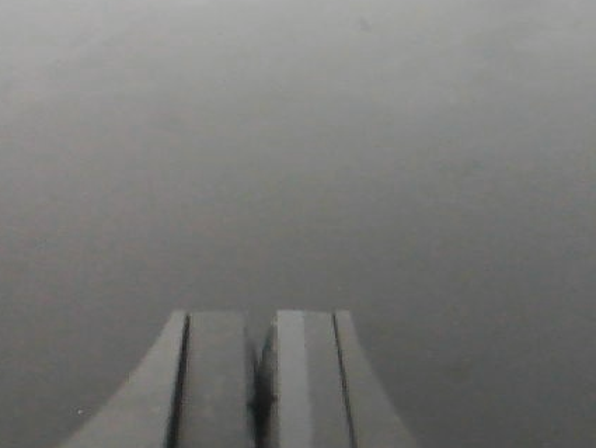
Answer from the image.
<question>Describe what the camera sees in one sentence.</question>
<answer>Two grey gripper fingers, nearly closed, reach up from the bottom edge over a plain dark grey surface with no obvious objects on it.</answer>
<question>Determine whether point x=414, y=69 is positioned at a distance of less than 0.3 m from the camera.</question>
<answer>no</answer>
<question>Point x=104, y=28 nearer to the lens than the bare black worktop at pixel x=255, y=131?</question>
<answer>no</answer>
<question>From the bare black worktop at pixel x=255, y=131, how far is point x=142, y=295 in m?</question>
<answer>0.153 m</answer>
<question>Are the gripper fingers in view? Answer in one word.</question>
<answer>Yes</answer>
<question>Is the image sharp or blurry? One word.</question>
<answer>Blurry</answer>
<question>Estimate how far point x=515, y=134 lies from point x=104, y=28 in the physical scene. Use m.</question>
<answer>0.357 m</answer>
